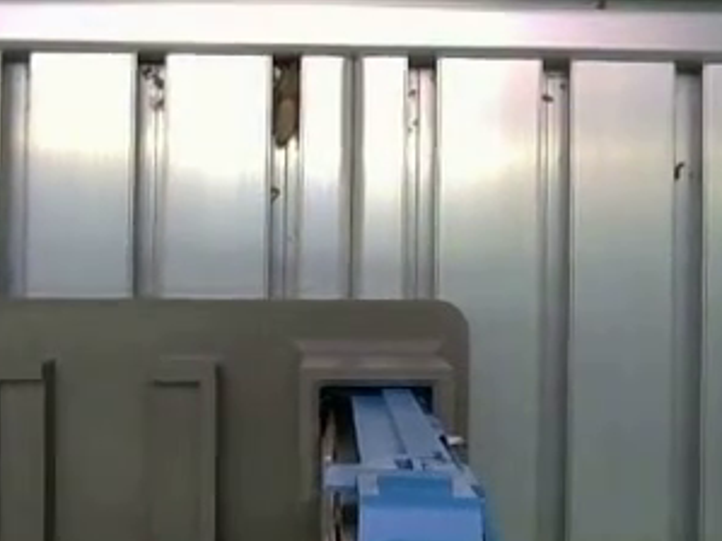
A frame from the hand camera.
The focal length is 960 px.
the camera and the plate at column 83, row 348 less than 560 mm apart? Yep
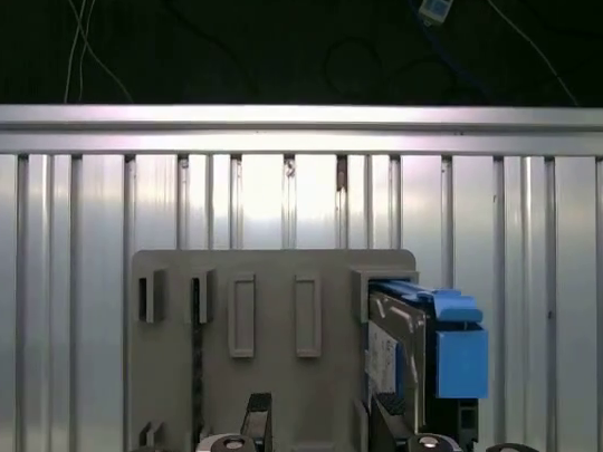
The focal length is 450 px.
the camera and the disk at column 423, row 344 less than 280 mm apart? Yep
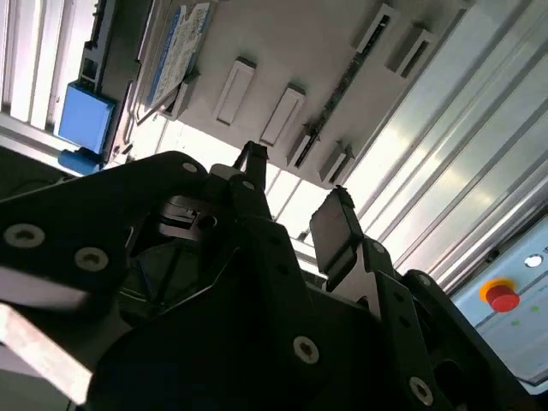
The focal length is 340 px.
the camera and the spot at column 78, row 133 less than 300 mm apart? Yep
